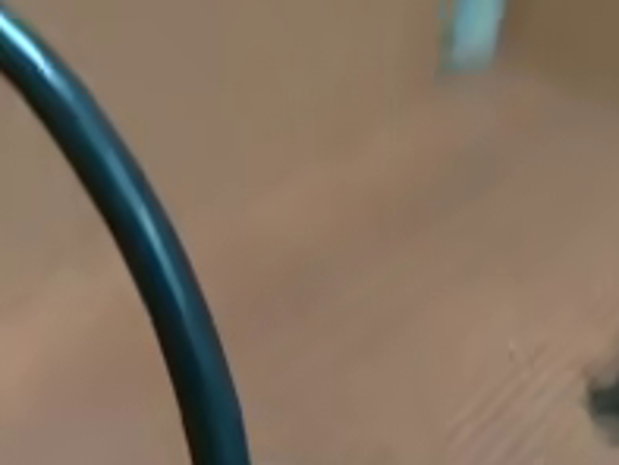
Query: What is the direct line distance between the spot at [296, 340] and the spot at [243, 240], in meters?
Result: about 0.117m
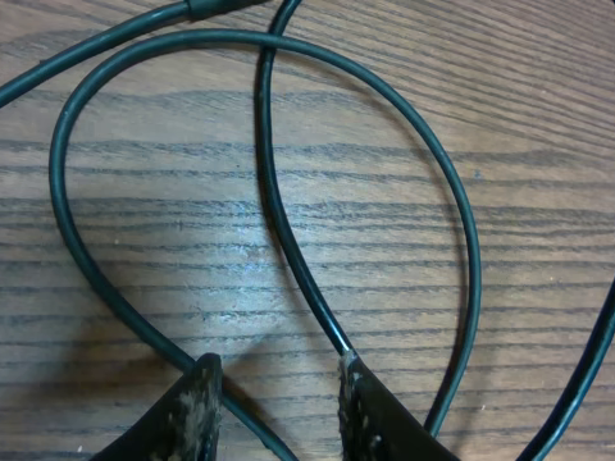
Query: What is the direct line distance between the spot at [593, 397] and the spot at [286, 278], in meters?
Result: about 0.139m
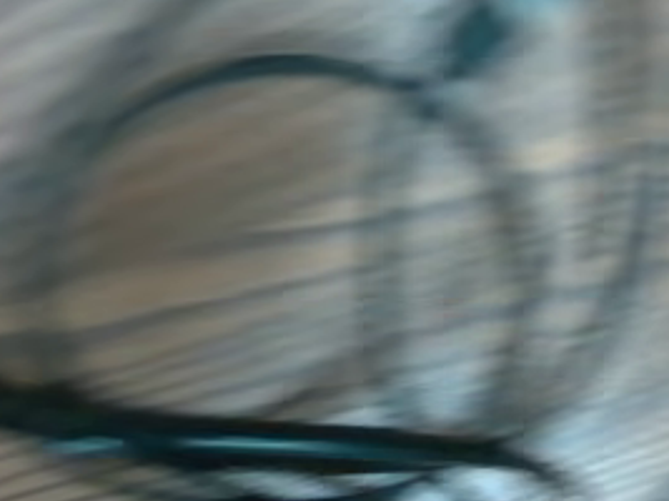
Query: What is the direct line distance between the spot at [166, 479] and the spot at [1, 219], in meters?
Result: about 0.075m
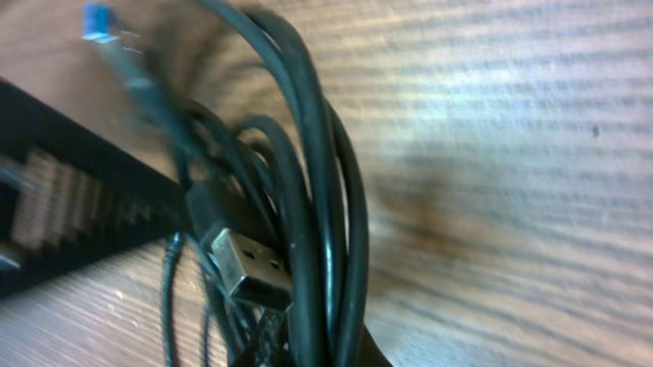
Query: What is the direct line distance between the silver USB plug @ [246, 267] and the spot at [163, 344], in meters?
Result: about 0.134m
